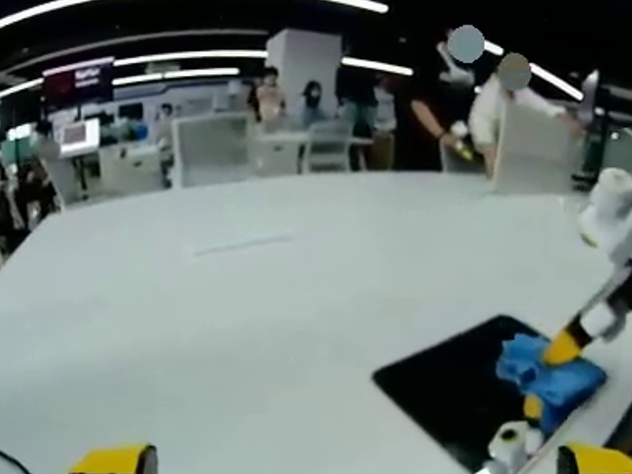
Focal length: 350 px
Query: Work out whether pixel (189, 50) or pixel (231, 433) is the more distant one. Reply in plain English.
Result: The more distant is pixel (189, 50).
Query: Work out whether pixel (249, 227) or pixel (413, 458) is the more distant one. Reply in plain English.
Result: The more distant is pixel (249, 227).
Query: Work out whether pixel (438, 307) or pixel (281, 461) is the more distant one. Reply in plain English.
Result: The more distant is pixel (438, 307).
Query: Depth to pixel (319, 111), please. Reply in plain English.
Result: Depth: 5164 mm.
Query: How far are pixel (438, 307) and pixel (249, 227) from each other? Reply in plain English.
Result: They're about 424 mm apart.
Query: Distance of pixel (189, 50) relative to pixel (413, 458)? Reply in plain English.
Result: ~5728 mm
